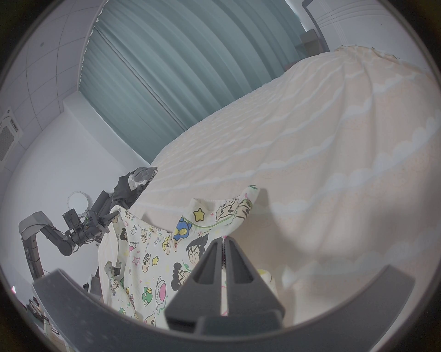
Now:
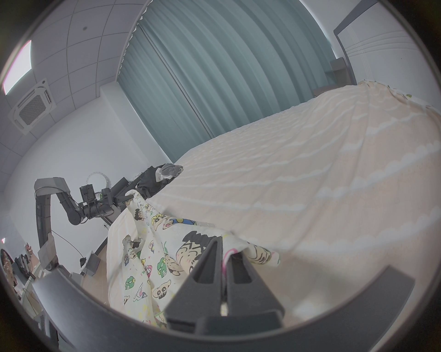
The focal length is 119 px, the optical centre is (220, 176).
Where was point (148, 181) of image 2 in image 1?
[122, 192]
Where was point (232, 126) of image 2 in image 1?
[204, 115]
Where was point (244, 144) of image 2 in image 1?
[217, 130]
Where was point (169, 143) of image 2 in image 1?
[142, 144]
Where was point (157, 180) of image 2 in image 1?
[131, 188]
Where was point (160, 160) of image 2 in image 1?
[137, 164]
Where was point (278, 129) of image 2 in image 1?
[252, 108]
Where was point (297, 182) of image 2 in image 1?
[289, 168]
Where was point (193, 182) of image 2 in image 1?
[166, 184]
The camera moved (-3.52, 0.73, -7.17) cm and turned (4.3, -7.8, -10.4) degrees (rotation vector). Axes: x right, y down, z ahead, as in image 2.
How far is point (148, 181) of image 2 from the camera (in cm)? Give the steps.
In image 1: (122, 192)
Lens distortion: too large to triangulate
Depth by eye ~ 78.2 cm
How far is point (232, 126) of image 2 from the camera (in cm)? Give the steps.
In image 1: (204, 115)
Lens distortion: small
Without the rotation = (204, 115) rotated by (-4.3, 7.8, 10.4) degrees = (231, 126)
Disparity in x = 231 - 232 = -1 px, too small to triangulate
Depth by eye ~ 148.1 cm
